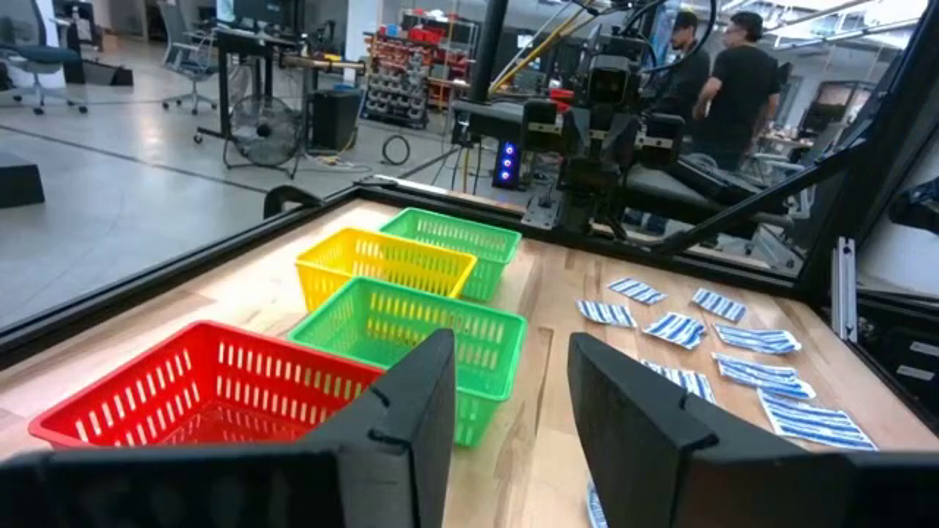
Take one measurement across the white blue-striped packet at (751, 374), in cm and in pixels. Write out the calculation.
True size ≈ 9.5 cm
Opposite edges: (719, 368), (810, 386)
Size in the image = sqrt((810 - 719)^2 + (386 - 368)^2) = 93 px
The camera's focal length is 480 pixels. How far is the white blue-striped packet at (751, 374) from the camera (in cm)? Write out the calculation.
Distance from the camera = focal length * true size / size in the image = 480 * 9.5 / 93 = 49.0 cm
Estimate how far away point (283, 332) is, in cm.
43.3
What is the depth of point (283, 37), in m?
3.294
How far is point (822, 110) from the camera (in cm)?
331.5
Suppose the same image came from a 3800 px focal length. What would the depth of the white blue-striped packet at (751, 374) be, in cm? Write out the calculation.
Distance from the camera = focal length * true size / size in the image = 3800 * 9.5 / 93 = 388.2 cm
